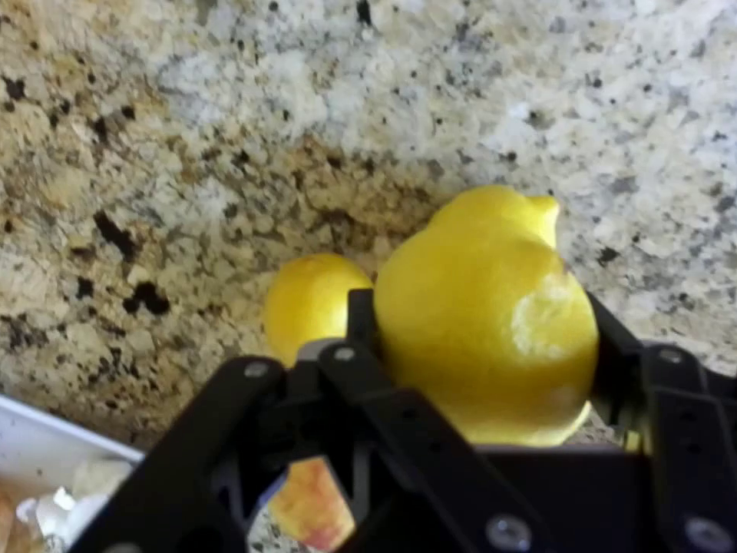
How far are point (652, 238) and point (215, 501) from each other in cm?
26.2

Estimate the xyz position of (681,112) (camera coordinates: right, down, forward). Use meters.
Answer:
(0.142, -0.075, 0.256)

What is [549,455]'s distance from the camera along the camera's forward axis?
0.096 meters

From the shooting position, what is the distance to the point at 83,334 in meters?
0.342

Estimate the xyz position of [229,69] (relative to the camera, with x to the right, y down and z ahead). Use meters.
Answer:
(-0.067, -0.099, 0.270)

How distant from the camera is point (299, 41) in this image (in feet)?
0.857

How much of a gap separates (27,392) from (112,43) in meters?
0.230

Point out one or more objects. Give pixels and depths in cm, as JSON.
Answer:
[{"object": "onion tray", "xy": [16, 431], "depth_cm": 36.1}]

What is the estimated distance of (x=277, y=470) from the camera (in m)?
0.119

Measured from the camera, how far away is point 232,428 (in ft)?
0.320

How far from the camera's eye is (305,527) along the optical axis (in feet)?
0.894

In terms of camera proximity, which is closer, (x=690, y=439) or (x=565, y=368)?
(x=690, y=439)

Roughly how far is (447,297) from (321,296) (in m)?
0.126

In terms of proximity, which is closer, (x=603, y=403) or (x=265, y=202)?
(x=603, y=403)

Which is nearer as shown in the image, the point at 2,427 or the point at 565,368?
the point at 565,368

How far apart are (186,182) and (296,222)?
6.1 centimetres

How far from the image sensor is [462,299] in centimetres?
13.9

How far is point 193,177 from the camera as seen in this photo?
29.4cm
